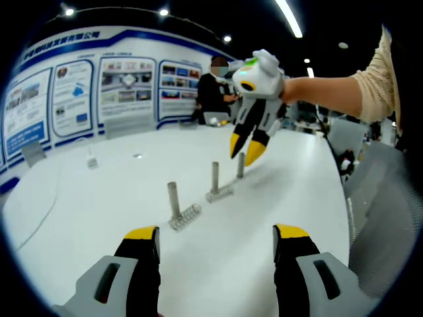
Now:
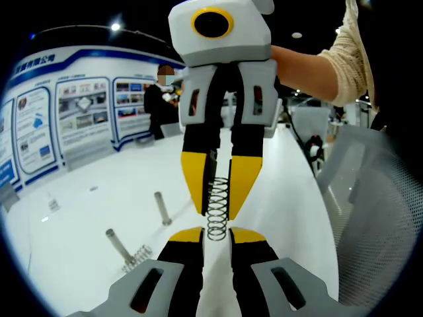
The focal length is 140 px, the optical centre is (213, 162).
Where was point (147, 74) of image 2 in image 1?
[194, 62]
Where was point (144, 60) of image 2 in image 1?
[192, 47]
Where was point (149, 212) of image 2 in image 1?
[197, 181]
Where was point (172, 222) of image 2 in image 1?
[219, 192]
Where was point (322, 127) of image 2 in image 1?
[356, 144]
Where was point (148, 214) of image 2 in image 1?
[196, 183]
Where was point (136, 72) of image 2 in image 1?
[183, 58]
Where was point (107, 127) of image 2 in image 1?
[149, 105]
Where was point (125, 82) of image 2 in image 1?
[172, 65]
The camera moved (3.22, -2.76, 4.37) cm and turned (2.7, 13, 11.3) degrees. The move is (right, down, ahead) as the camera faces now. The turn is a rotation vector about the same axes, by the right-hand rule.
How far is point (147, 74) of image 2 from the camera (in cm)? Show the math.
In image 1: (194, 62)
Lens distortion: too large to triangulate
Estimated depth ≈ 203.6 cm
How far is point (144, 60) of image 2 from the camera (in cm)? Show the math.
In image 1: (192, 47)
Lens distortion: too large to triangulate
Estimated depth ≈ 188.2 cm
